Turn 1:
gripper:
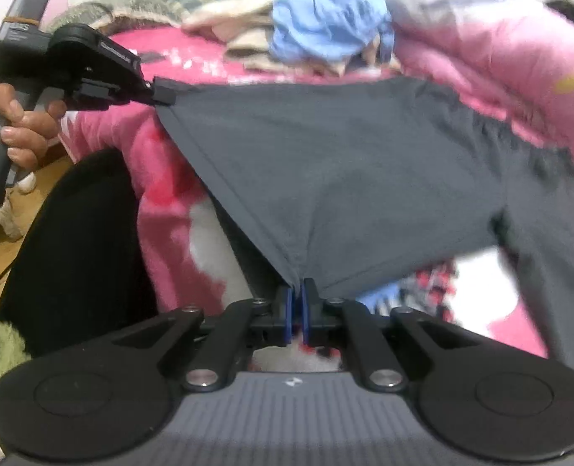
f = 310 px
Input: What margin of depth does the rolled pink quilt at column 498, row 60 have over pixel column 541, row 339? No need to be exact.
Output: 244mm.
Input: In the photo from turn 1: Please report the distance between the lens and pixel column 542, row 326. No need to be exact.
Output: 151mm.
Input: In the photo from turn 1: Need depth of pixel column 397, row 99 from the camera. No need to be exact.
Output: 389mm.
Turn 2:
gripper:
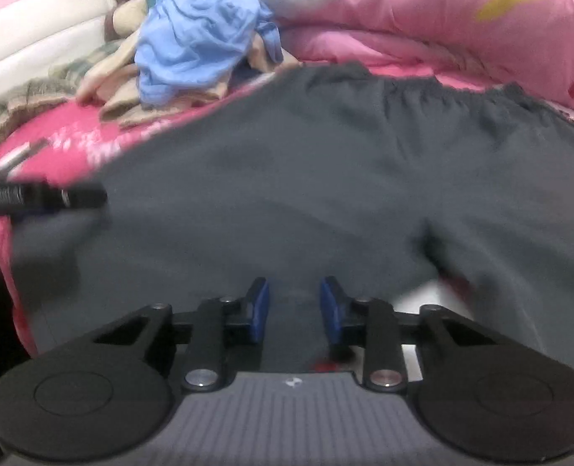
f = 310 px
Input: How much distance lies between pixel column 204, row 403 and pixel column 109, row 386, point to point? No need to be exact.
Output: 20mm.
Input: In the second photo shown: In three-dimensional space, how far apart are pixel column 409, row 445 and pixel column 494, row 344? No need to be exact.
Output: 38mm.
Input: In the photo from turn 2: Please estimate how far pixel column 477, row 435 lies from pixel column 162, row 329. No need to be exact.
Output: 78mm.
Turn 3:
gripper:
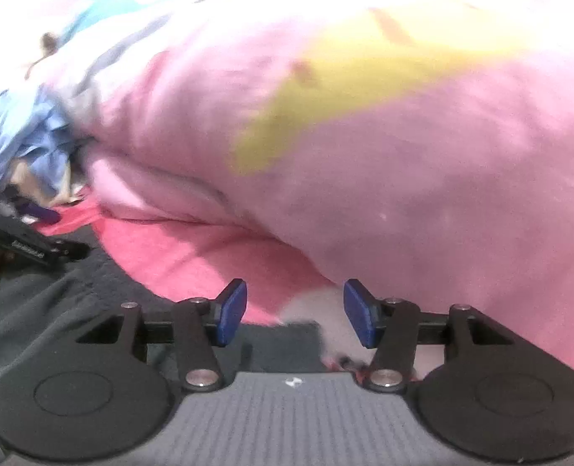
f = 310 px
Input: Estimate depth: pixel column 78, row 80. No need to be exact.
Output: 307mm.
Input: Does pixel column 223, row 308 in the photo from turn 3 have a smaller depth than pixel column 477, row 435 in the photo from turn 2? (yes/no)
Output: No.
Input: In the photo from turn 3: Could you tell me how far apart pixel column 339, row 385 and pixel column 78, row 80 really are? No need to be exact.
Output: 446mm.
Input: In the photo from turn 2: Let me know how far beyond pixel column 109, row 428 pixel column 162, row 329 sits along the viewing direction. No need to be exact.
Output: 37mm.
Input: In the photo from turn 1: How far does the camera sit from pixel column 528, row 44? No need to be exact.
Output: 338mm.
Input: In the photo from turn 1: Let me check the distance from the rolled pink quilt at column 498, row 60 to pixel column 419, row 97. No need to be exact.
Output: 202mm.
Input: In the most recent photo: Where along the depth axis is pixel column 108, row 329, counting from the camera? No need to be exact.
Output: 80mm.
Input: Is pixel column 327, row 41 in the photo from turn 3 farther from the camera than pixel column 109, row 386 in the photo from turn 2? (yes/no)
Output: Yes.
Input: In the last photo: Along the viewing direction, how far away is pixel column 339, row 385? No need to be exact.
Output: 57mm.
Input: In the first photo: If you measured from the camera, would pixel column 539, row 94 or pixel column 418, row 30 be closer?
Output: Pixel column 539, row 94.
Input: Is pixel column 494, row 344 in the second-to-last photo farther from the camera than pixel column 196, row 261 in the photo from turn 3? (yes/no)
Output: No.
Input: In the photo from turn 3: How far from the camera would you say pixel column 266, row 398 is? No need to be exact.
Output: 54mm.
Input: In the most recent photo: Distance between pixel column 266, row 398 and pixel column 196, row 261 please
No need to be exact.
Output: 239mm.
